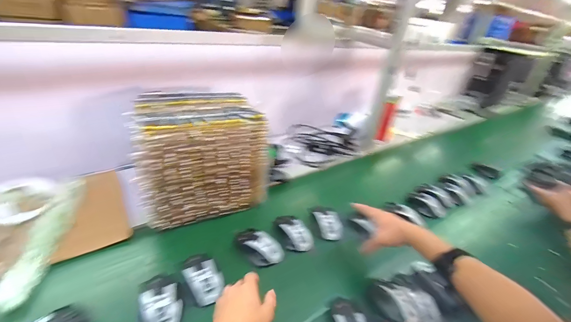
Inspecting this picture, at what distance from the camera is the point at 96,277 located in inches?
22.94

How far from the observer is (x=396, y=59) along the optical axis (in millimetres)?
1067

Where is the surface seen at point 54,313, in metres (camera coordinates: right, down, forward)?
(-0.382, 0.252, 0.449)

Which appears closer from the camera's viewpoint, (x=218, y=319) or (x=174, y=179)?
(x=218, y=319)

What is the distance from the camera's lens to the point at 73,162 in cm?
99.2

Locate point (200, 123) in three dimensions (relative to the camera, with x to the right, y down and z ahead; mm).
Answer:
(-190, -83, 610)

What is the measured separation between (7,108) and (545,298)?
158.5 cm

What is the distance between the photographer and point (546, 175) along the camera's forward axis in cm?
115.9

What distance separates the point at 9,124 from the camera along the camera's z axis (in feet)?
2.76

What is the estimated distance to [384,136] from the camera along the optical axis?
1388 millimetres

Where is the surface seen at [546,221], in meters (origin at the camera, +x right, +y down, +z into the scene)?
(0.822, 0.191, 0.858)

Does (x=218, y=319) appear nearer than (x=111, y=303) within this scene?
Yes

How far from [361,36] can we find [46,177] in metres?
1.31

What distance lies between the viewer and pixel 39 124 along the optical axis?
0.90m

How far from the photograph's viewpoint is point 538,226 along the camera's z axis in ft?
2.76

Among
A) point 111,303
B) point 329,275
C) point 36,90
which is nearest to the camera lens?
point 111,303

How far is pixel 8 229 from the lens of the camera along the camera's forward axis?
0.63 meters

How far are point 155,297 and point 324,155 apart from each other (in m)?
0.77

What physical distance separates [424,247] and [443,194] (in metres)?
0.51

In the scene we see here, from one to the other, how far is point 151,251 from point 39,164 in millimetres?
596

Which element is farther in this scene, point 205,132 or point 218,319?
point 205,132

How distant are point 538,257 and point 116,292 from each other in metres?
1.08

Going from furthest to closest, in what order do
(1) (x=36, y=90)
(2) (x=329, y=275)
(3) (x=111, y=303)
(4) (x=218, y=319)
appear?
(1) (x=36, y=90), (2) (x=329, y=275), (3) (x=111, y=303), (4) (x=218, y=319)
